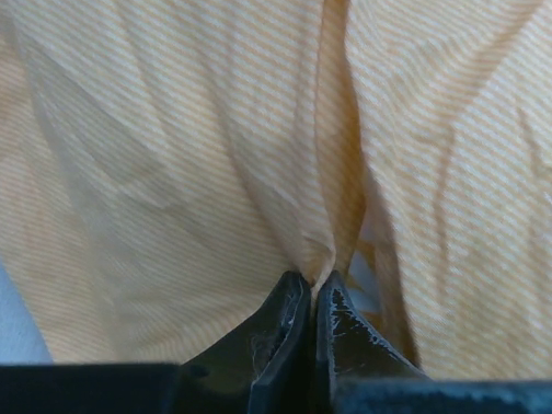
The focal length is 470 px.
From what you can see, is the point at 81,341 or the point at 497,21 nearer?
the point at 497,21

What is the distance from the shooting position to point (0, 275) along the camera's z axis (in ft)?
0.772

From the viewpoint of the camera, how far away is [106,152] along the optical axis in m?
0.169

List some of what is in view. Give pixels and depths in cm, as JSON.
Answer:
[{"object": "orange fabric", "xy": [329, 154], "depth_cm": 15.4}]

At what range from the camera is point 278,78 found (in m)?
0.150

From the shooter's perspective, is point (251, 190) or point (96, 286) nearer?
point (251, 190)

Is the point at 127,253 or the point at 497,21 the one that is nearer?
the point at 497,21

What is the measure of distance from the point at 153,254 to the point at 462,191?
11.3 centimetres

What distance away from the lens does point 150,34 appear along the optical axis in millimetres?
156

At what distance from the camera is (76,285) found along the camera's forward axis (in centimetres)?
20.5

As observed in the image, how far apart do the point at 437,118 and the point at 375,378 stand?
0.447ft

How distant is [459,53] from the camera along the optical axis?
0.503 feet

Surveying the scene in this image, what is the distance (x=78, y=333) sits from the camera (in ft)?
0.687

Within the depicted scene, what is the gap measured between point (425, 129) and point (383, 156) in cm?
1.7

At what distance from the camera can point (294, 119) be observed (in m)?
0.149

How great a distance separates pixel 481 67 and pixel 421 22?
26 millimetres

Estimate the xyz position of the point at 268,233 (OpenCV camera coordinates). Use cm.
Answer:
(-0.2, 0.9, 16.4)

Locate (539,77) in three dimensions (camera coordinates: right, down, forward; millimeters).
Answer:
(91, -45, 151)
